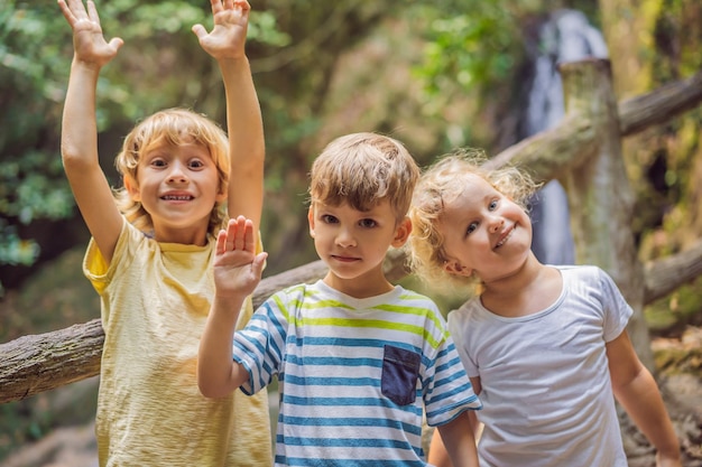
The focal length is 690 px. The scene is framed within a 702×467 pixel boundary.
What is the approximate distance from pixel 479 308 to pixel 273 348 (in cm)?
57

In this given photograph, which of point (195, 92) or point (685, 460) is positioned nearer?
point (685, 460)

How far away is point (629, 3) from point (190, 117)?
4692mm

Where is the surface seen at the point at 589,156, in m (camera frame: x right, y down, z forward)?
(1.03, -0.33, 2.98)

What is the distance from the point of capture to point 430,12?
5.81 metres

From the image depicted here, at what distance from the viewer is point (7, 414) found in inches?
158

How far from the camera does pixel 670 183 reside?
4934 mm

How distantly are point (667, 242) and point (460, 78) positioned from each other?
1.94m

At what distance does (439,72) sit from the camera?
5.31 m

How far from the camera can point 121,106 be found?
196 inches

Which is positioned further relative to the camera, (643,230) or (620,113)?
(643,230)

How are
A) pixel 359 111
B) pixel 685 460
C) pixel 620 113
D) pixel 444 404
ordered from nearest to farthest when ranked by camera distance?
pixel 444 404 → pixel 685 460 → pixel 620 113 → pixel 359 111

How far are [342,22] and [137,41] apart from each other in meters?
1.91

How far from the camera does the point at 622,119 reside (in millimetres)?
3135

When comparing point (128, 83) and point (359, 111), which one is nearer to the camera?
point (128, 83)

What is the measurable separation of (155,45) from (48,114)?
158 centimetres

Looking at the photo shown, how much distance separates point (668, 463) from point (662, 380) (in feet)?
4.29

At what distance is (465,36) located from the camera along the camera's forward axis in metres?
5.10

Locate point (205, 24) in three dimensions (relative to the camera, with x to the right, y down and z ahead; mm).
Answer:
(-942, -1360, 4496)

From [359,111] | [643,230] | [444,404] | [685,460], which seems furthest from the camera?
[359,111]

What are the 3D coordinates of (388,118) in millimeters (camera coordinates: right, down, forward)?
(372, -1144, 6867)

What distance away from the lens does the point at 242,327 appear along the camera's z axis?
1.62m

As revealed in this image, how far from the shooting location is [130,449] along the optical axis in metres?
1.44
